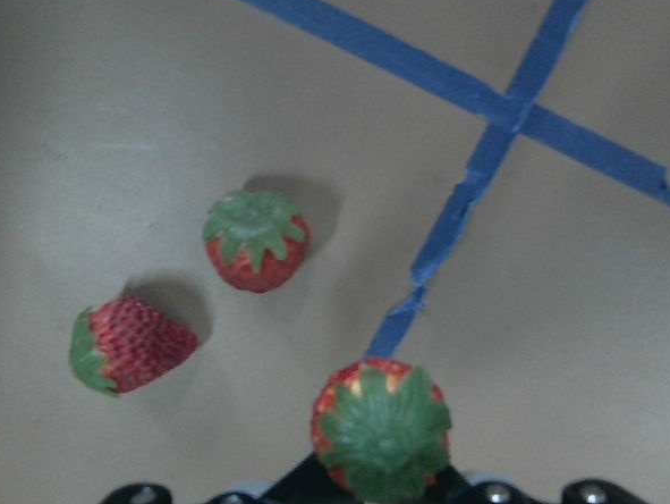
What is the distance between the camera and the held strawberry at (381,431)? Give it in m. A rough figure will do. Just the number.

0.11

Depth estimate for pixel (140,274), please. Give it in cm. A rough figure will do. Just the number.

18

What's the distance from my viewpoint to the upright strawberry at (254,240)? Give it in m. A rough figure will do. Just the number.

0.15

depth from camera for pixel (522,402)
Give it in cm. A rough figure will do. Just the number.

19

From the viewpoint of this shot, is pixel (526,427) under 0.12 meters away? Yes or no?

no

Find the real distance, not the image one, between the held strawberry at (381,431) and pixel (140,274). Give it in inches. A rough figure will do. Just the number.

4

